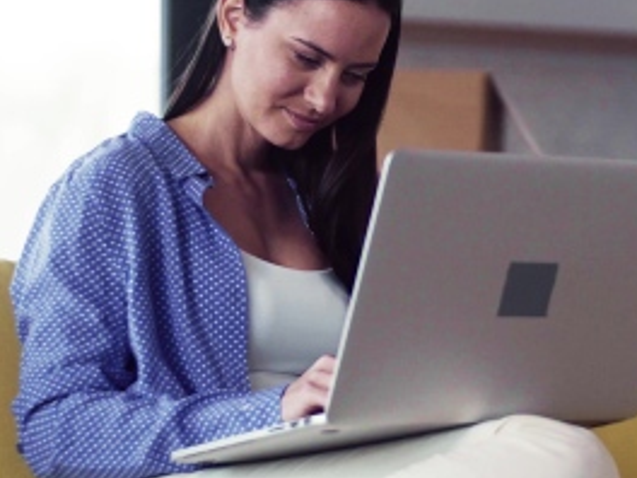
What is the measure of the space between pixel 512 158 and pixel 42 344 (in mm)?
493

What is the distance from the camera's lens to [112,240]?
1.82 metres

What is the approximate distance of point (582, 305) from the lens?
64.1 inches

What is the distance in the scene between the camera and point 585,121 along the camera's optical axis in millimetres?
4745

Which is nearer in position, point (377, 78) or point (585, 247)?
point (585, 247)

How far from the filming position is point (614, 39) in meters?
4.63

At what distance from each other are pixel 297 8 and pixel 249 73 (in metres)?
0.08

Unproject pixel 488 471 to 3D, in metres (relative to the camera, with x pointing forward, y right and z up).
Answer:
(1.56, 0.14, -0.19)

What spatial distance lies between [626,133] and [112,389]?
3197 mm

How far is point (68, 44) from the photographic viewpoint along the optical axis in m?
4.36

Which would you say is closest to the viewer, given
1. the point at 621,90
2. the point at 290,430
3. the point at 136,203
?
the point at 290,430

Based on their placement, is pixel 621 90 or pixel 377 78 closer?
pixel 377 78

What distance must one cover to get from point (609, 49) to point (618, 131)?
215 millimetres

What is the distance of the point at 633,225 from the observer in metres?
1.63

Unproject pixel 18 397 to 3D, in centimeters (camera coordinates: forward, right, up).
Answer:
(181, -28, -15)

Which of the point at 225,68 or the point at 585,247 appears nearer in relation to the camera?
the point at 585,247

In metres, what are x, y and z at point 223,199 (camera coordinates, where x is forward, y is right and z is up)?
(1.97, -0.10, 0.04)

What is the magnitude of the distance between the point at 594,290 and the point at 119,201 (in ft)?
1.56

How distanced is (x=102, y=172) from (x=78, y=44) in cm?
257

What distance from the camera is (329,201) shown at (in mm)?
2060

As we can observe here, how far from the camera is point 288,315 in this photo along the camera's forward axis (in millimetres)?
1918

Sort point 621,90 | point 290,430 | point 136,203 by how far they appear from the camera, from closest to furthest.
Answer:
point 290,430, point 136,203, point 621,90

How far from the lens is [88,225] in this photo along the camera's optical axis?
71.3 inches
